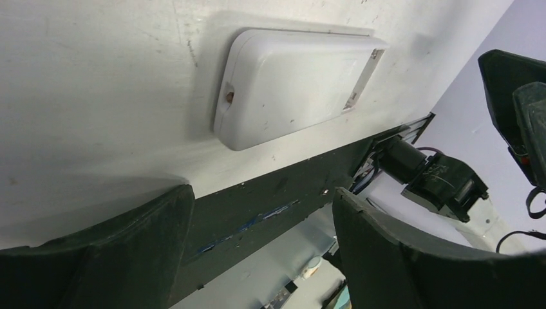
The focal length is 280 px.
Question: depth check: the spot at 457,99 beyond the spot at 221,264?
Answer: Yes

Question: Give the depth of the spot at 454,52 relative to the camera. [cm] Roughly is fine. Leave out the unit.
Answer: 43

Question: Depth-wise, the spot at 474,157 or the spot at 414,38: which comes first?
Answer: spot at 414,38

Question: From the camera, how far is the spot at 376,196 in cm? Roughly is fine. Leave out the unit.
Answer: 80

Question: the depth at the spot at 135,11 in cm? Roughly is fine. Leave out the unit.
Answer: 8

